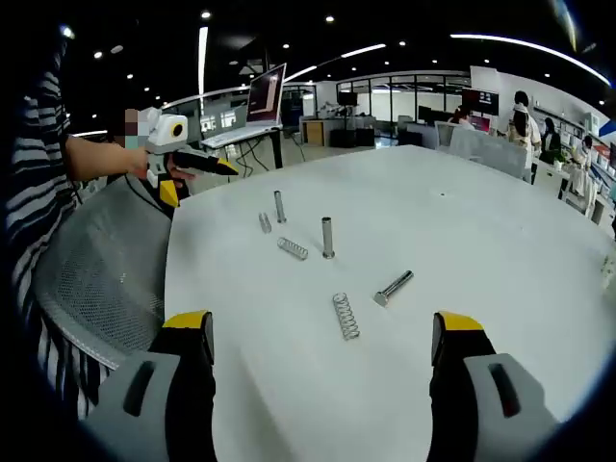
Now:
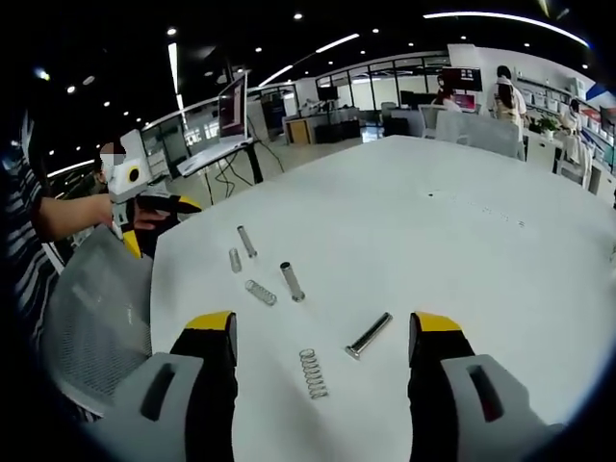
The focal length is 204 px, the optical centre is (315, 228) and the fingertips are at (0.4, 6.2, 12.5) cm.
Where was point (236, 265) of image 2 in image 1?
[266, 226]
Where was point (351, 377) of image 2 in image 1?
[379, 322]
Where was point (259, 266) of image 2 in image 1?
[289, 229]
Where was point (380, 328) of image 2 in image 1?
[404, 282]
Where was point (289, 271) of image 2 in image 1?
[328, 225]
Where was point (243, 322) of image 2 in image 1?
[274, 272]
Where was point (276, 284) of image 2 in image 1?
[307, 243]
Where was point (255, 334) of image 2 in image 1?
[287, 282]
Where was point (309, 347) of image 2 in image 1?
[342, 292]
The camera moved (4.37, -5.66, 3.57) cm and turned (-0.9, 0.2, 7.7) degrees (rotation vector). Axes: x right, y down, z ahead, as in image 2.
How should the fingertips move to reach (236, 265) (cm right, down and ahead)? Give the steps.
In image 1: (266, 226)
Lens distortion: small
Without the rotation = (266, 226) rotated by (0.9, -0.2, -7.7) degrees = (265, 229)
Shift in y = 229 - 265 = -36 px
Pixels from centre = 229 - 228 = 1 px
Depth = (focal length * move down - pixels from centre * move ahead) / shift = (204 * (-5.66) - 1 * 3.57) / (-36) = (-1154.64 - 3.57) / (-36) = -1158.21 / (-36) = 32.2 cm
Right of the camera ≈ -13.3 cm
Down from the camera ≈ 6.3 cm
From the fingertips = (right, down, depth) - fingertips = (-13.3, 6.3, 32.2) - (0.4, 6.2, 12.5) = (-13.7, 0.1, 19.7) cm
If I closed now, would that point be between the fingertips? no
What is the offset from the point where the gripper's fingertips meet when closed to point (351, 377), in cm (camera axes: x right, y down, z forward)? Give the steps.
In image 1: (379, 322)
Lens distortion: too large to triangulate
Estimated depth ≈ 14.8 cm
Right of the camera ≈ 3.4 cm
Down from the camera ≈ 13.7 cm
From the fingertips = (right, down, depth) - fingertips = (3.4, 13.7, 14.8) - (0.4, 6.2, 12.5) = (3.0, 7.5, 2.3) cm
If I closed now, would that point be between the fingertips? no
